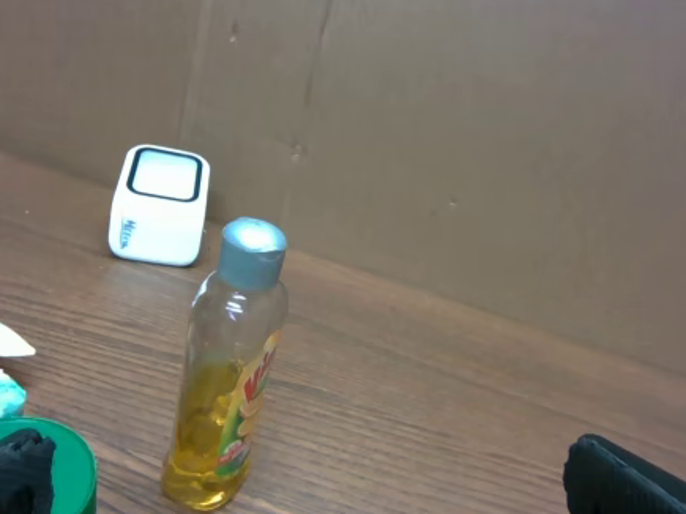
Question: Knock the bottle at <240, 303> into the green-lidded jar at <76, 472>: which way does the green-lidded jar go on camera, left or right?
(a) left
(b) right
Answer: a

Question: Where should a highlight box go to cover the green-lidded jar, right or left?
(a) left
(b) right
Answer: a

